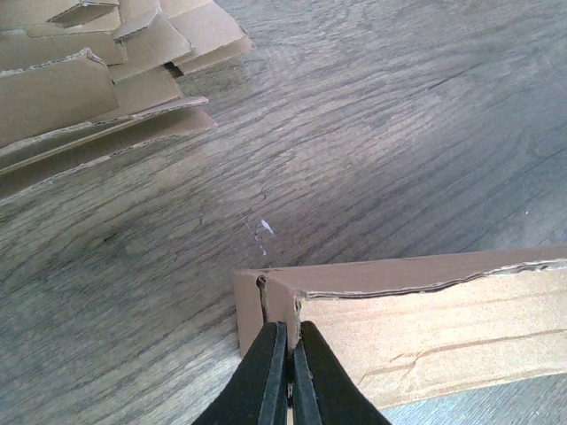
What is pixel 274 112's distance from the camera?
0.837ft

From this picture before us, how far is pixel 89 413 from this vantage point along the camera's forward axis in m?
0.18

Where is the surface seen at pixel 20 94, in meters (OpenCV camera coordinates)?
(-0.121, -0.055, 0.156)

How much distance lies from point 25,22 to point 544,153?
1.314ft

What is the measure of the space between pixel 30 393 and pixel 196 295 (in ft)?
0.30

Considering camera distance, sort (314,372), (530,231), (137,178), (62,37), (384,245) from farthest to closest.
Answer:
(530,231) > (384,245) > (137,178) > (62,37) > (314,372)

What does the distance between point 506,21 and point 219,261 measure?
1.211 ft

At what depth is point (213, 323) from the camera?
0.663ft

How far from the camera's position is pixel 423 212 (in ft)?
0.84

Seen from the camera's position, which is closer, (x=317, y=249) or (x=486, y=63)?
(x=317, y=249)

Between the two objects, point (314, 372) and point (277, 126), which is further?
point (277, 126)

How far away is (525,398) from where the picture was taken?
0.23 meters

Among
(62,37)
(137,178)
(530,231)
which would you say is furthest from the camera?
(530,231)

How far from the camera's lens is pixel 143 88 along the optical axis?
0.23 meters

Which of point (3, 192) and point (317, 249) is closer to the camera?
point (3, 192)

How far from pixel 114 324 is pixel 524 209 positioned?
30.7 centimetres

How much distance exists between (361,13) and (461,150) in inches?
5.89

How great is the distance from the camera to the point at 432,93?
294 mm

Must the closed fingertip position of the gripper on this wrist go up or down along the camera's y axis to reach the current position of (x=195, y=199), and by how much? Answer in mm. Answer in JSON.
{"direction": "up", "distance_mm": 45}

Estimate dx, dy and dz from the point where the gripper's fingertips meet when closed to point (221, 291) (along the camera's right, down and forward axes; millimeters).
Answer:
(-40, 11, 113)

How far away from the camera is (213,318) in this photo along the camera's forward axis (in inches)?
7.99

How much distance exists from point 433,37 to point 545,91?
0.12 m

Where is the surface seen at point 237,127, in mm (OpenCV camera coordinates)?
(-35, -62, 245)

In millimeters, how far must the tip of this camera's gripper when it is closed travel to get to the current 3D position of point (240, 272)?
108

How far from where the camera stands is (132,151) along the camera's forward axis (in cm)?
22.3

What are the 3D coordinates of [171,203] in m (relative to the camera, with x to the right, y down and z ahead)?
(-0.073, -0.008, 0.218)

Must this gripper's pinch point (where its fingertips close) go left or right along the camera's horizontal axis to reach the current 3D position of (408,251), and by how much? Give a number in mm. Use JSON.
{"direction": "right", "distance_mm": 85}
